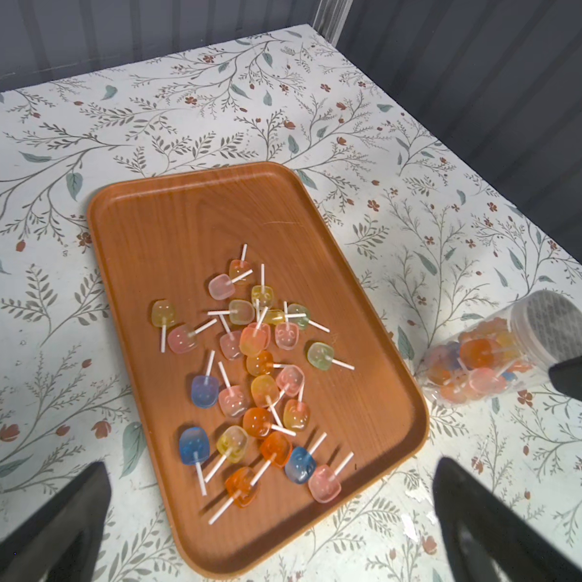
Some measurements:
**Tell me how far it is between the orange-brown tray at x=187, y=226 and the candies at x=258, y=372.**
14.8 centimeters

